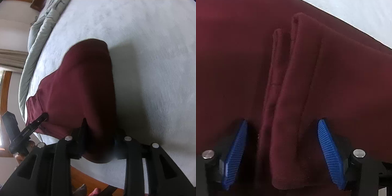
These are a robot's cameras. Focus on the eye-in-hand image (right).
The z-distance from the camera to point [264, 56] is 12.8 cm.
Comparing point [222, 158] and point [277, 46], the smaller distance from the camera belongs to point [222, 158].
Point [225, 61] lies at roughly 11.8 cm from the camera.
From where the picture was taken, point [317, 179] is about 11.9 cm away.
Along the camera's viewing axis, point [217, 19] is 12.4 cm out.
